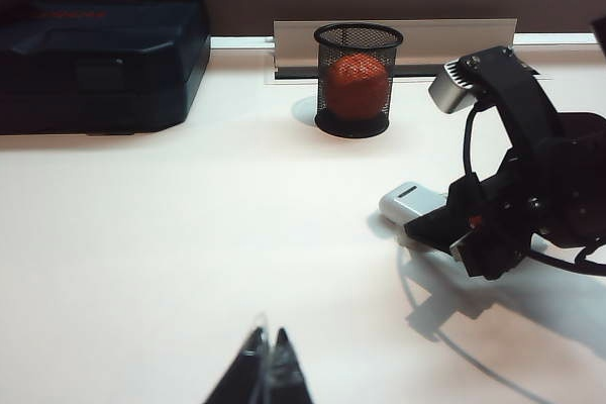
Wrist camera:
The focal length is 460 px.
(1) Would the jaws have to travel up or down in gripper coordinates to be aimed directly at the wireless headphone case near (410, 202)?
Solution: Go down.
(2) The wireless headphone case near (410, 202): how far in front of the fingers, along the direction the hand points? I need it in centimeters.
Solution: 22.8 centimeters from the fingertips.
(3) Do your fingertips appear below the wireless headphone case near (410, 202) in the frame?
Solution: Yes.
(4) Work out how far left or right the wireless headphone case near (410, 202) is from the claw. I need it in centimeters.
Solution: My estimate is 8.2 centimeters right.
